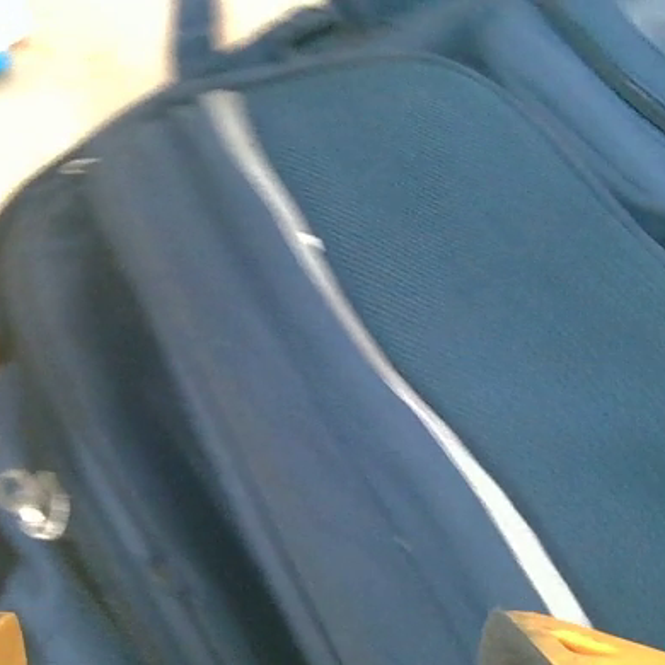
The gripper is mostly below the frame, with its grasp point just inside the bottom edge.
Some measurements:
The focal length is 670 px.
the pale-toothed zipper seen at 225,108 offset above or below gripper aim (wrist camera): Up by 6cm.
hand lateral shift for the pale-toothed zipper seen at 225,108: Left by 1cm.
the pale-toothed zipper seen at 225,108 distance from lens: 20cm.
